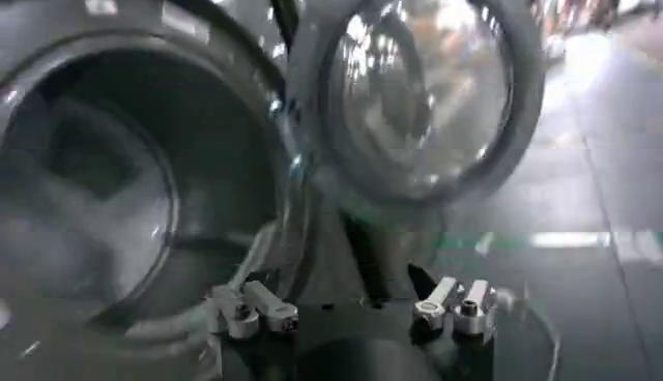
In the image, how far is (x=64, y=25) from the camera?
1.275 feet

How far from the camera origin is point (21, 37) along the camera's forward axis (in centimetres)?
35.6

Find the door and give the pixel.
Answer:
(414, 94)

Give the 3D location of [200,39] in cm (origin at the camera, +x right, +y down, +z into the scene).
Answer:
(-20.4, -23.9, 52.4)

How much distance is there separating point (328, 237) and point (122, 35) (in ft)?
1.687

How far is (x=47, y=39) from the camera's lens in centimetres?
37.9

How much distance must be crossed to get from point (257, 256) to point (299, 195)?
0.468ft

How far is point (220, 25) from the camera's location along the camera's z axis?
0.544 meters

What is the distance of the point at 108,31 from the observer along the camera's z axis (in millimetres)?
430

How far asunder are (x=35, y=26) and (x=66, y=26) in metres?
0.031

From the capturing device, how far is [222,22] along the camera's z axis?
54.4 cm

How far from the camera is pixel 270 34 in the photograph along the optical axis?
2.098ft

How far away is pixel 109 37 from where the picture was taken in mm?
432

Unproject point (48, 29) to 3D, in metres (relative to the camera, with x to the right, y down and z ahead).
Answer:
(-0.315, -0.183, 0.377)
